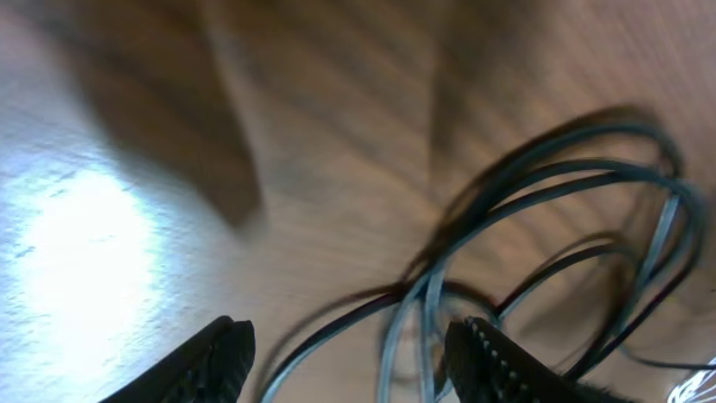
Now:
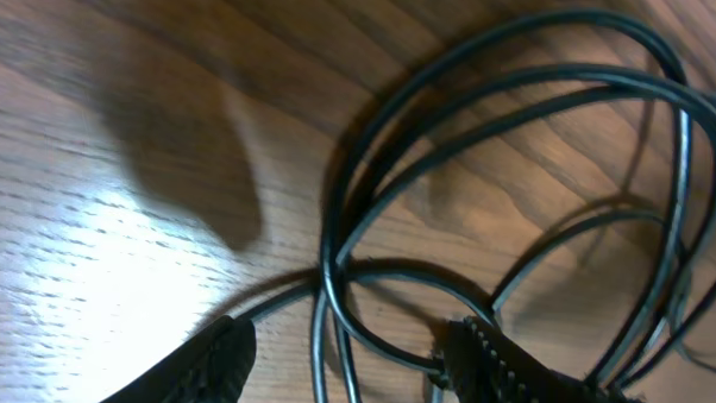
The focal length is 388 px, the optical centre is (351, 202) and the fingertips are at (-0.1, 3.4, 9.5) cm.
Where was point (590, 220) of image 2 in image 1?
[581, 252]
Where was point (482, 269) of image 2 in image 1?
[498, 287]
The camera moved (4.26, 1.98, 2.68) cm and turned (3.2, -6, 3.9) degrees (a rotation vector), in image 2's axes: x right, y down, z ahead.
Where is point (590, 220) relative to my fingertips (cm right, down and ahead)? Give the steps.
In image 1: (581, 252)
Lens distortion: small
Corrected for the turn = (581, 252) rotated by (-3.2, 6, -3.9) degrees = (646, 260)
Parallax in x = 646 - 590 = 56 px
Pixels from centre = 646 - 351 = 295 px
Depth = (focal length * move right - pixels from centre * move ahead) / parallax = (388 * 4.26 - 295 * 2.68) / 56 = (1652.88 - 790.6) / 56 = 862.28 / 56 = 15.4 cm
Right of the camera = (x - centre x) * depth / focal length = (590 - 351) * 15.4 / 388 = 9.5 cm
Down from the camera = (y - centre y) * depth / focal length = (220 - 202) * 15.4 / 388 = 0.7 cm
Offset = (right, down, depth) - fingertips = (9.5, 0.7, 15.4) - (-0.1, 3.4, 9.5) = (9.6, -2.7, 5.9) cm
Between the fingers? no
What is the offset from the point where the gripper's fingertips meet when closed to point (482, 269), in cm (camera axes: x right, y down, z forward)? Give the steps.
In image 1: (498, 287)
Lens distortion: small
Corrected for the turn = (498, 287) rotated by (-3.2, 6, -3.9) degrees = (556, 302)
Parallax in x = 556 - 482 = 74 px
Pixels from centre = 556 - 351 = 205 px
Depth = (focal length * move right - pixels from centre * move ahead) / parallax = (388 * 4.26 - 205 * 2.68) / 74 = (1652.88 - 549.4) / 74 = 1103.48 / 74 = 14.9 cm
Right of the camera = (x - centre x) * depth / focal length = (482 - 351) * 14.9 / 388 = 5.0 cm
Down from the camera = (y - centre y) * depth / focal length = (269 - 202) * 14.9 / 388 = 2.6 cm
Offset = (right, down, depth) - fingertips = (5.0, 2.6, 14.9) - (-0.1, 3.4, 9.5) = (5.1, -0.8, 5.4) cm
Between the fingers? no
